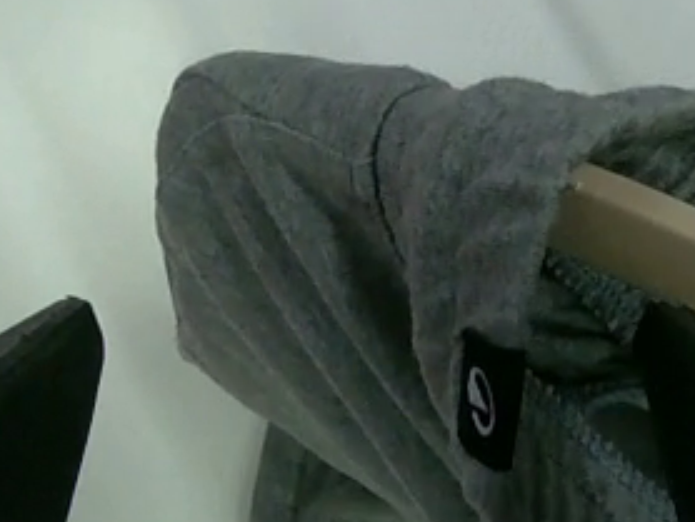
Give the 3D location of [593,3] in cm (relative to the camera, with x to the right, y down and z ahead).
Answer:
(14.6, -15.3, 56.5)

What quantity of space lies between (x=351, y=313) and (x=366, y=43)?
0.380m

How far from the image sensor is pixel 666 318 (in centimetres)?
14.1

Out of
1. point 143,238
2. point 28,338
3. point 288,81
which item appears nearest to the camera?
point 28,338

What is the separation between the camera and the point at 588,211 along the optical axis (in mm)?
150

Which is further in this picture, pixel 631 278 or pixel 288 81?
pixel 288 81

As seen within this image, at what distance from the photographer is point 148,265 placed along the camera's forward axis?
479 mm

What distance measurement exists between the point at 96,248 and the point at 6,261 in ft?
0.137

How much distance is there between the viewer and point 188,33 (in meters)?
0.524

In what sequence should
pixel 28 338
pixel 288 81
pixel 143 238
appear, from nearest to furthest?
pixel 28 338 → pixel 288 81 → pixel 143 238

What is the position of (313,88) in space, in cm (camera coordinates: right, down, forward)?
(-0.6, -3.3, 18.3)

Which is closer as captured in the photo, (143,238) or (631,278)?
(631,278)

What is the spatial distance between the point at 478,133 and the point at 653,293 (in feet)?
0.123

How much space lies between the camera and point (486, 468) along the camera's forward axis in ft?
0.462

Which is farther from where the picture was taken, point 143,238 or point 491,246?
point 143,238

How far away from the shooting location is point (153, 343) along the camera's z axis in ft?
1.535

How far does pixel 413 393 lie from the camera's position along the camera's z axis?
17.6 cm

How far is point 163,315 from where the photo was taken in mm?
473

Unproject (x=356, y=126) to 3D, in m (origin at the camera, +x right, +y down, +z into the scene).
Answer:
(0.002, -0.024, 0.170)

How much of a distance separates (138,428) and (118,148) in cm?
14.2

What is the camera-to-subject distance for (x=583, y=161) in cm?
14.0

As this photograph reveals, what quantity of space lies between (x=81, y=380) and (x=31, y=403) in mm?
20

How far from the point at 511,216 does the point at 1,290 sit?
38.0 centimetres
